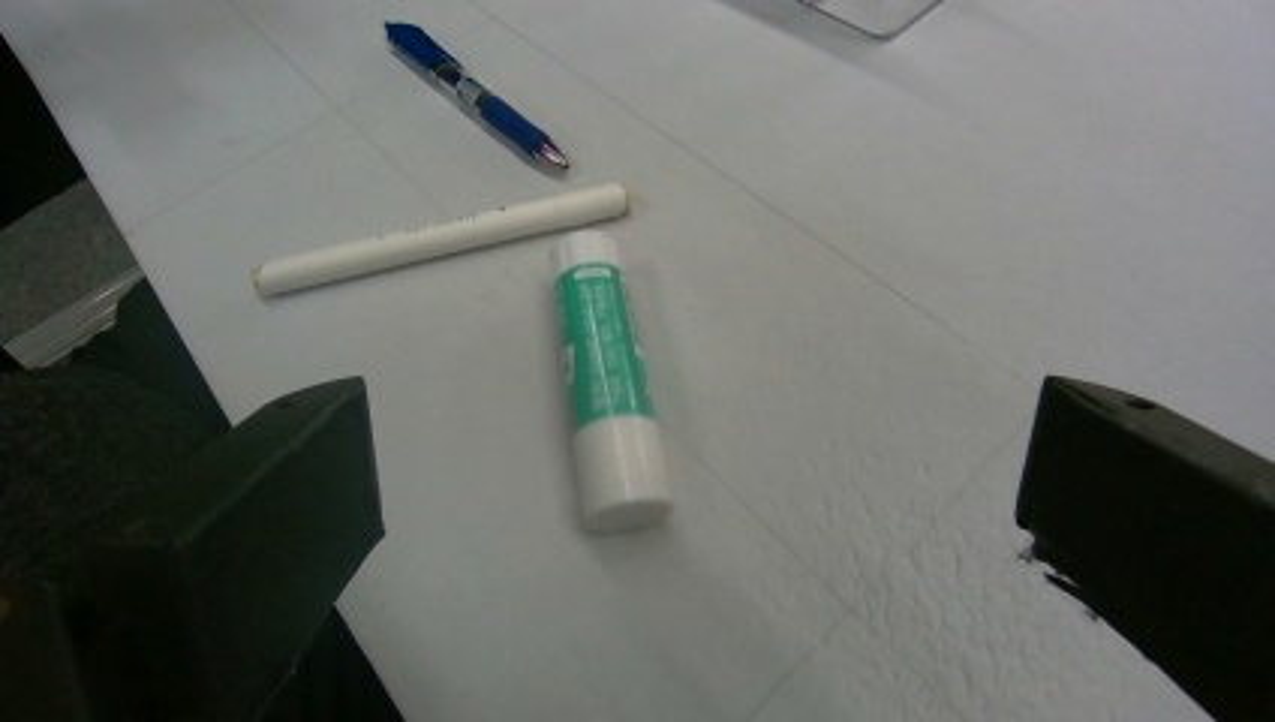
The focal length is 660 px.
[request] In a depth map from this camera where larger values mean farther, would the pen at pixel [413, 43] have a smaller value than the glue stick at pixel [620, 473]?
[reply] no
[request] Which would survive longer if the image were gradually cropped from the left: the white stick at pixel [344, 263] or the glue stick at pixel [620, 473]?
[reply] the glue stick
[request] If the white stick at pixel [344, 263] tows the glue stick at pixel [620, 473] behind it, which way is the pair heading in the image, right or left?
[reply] left
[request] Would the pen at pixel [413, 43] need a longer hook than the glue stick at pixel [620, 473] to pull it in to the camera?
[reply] yes
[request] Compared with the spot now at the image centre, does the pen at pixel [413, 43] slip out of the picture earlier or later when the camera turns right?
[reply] earlier
